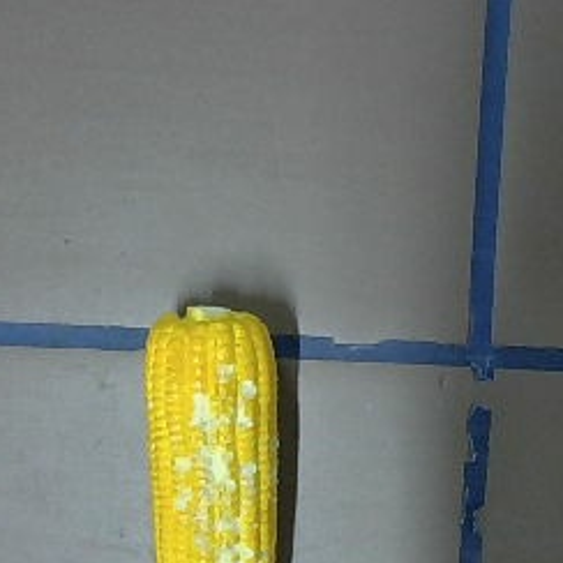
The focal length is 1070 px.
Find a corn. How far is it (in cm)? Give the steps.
Pixel: (208, 368)
Endpoints: (155, 523), (275, 523)
Size in pixels = 275 - 155 = 120 px
Actual size ≈ 4.6 cm
Distance from the camera = focal length × actual size / size in pixels = 1070 × 4.6 / 120 = 41.0 cm
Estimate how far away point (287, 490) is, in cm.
46.0
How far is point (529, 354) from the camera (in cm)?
45.1
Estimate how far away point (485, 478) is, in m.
0.461
